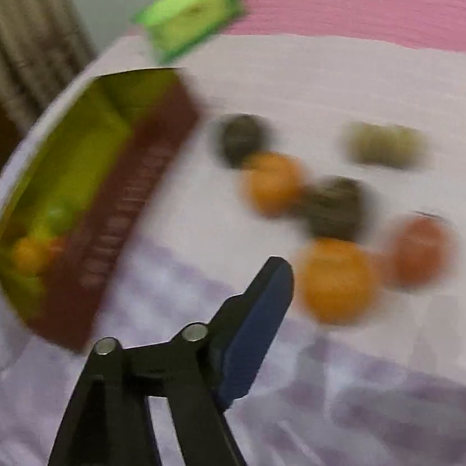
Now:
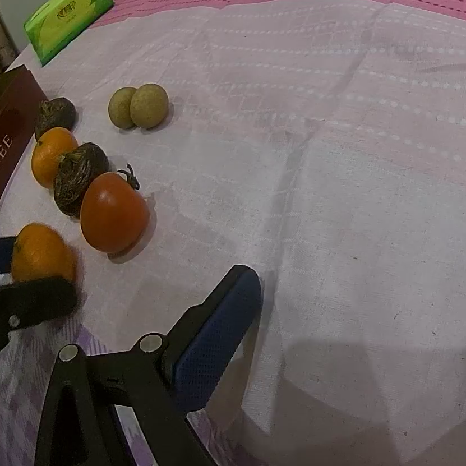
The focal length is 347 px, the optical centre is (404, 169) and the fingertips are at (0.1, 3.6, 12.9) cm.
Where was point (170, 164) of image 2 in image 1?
[445, 204]
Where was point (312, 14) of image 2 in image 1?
out of view
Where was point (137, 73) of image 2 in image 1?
[342, 102]
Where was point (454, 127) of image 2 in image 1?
out of view
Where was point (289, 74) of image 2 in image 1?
out of view
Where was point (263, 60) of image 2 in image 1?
out of view
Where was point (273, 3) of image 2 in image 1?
out of view
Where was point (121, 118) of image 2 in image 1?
[363, 153]
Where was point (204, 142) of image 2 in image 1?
out of view
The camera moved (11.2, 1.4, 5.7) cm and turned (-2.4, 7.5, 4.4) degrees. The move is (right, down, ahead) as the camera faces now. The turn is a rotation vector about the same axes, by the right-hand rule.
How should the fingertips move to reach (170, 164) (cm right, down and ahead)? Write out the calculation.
Same point in image 1: (445, 204)
Lens distortion: too large to triangulate
Estimated depth ≈ 14.3 cm
Right of the camera ≈ -11.6 cm
Down from the camera ≈ -0.3 cm
From the fingertips = (right, down, depth) - fingertips = (-11.6, -0.3, 14.3) - (0.1, 3.6, 12.9) = (-11.7, -3.9, 1.4) cm
Would the fingertips close on that exact spot? no
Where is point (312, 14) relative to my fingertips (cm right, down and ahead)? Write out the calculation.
Same point in image 1: out of view, so can't triangulate
Estimated depth ≈ 21.1 cm
Right of the camera ≈ -6.2 cm
Down from the camera ≈ -10.4 cm
From the fingertips = (right, down, depth) - fingertips = (-6.2, -10.4, 21.1) - (0.1, 3.6, 12.9) = (-6.3, -14.0, 8.2) cm
Would the fingertips close on that exact spot? no
